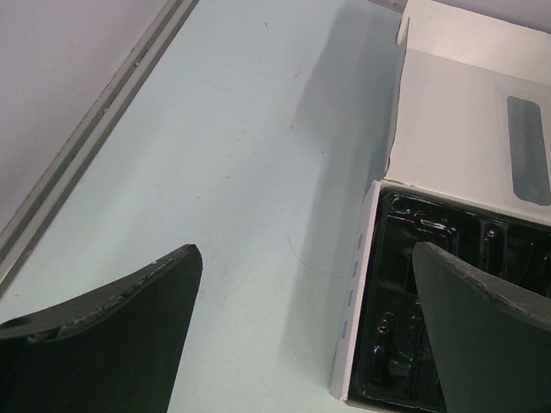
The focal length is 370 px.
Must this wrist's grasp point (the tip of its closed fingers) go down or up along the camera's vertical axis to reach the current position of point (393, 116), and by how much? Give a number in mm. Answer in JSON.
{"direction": "up", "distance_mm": 111}

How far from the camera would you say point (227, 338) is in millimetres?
368

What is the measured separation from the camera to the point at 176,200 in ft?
1.36

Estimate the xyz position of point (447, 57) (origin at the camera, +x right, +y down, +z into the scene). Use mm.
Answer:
(222, -194, 459)

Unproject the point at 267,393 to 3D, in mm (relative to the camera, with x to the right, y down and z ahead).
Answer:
(-7, 178, 352)

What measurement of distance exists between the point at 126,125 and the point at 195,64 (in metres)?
0.12

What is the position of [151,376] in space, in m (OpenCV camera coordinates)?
(-0.035, 0.048, 0.108)

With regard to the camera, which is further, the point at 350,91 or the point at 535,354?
the point at 350,91

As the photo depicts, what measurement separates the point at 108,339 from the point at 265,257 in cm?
31.2

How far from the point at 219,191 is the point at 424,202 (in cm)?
22.1

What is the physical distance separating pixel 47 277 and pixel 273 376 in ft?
0.79

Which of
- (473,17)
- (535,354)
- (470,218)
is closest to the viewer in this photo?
(535,354)

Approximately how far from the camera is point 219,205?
41.5 cm

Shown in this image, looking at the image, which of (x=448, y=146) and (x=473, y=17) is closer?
(x=448, y=146)

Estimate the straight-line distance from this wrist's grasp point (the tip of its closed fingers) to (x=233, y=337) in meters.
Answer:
0.25

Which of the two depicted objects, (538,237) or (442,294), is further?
(538,237)

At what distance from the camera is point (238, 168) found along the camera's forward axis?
0.43 m

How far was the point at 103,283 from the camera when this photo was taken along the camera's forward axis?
0.38m

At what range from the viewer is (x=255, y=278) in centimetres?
38.9

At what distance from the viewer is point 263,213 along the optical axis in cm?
41.3

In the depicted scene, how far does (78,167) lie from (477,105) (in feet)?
1.54

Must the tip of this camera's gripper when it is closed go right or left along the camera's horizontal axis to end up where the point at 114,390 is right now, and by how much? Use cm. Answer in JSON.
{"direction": "left", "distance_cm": 5.0}

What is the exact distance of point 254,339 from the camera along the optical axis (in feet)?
1.21

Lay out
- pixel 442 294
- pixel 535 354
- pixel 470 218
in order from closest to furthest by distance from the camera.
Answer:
1. pixel 535 354
2. pixel 442 294
3. pixel 470 218

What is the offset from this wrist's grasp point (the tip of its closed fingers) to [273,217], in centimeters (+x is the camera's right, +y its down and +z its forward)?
(-1.4, -0.7, 26.3)

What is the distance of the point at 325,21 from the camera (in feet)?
1.68

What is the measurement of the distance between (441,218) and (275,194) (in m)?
0.18
